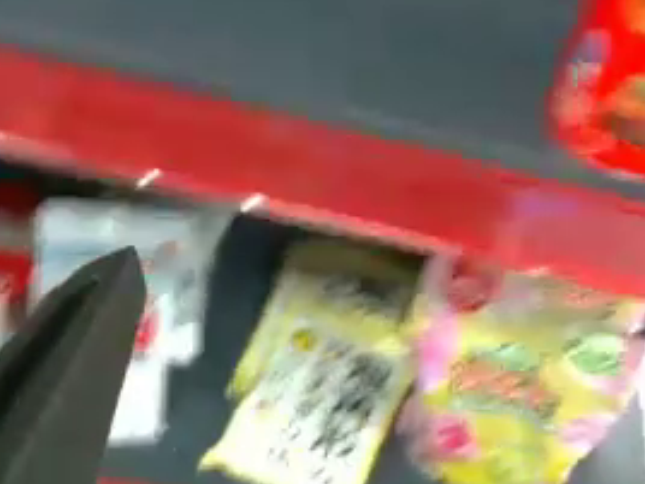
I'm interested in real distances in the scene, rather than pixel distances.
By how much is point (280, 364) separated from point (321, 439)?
80 mm

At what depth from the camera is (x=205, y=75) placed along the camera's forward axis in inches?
12.82

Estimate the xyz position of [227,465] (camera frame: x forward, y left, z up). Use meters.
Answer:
(0.656, 0.079, -0.189)

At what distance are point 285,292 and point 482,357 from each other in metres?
0.242

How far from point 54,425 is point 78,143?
0.858ft

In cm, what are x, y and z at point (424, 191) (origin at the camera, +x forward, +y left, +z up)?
(31.3, -4.1, 1.9)

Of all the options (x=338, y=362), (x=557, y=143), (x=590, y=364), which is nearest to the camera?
(x=557, y=143)

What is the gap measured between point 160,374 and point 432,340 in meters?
0.256

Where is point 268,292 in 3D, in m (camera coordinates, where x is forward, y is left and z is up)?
(0.797, 0.053, -0.053)

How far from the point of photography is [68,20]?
346mm

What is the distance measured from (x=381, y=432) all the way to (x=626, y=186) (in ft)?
1.427

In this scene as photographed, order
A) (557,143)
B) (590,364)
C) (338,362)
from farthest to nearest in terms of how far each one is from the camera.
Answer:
(338,362), (590,364), (557,143)

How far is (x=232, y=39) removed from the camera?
346 mm

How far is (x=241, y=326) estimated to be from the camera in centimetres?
76.7

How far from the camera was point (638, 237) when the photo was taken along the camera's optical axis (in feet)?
0.998

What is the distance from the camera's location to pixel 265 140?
319 mm

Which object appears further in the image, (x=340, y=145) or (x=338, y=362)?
(x=338, y=362)

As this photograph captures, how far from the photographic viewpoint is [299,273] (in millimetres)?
775

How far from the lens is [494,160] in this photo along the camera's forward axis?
12.05 inches

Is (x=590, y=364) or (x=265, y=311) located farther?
(x=265, y=311)

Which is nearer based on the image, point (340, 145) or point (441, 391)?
point (340, 145)

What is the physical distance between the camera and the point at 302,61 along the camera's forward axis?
338 mm
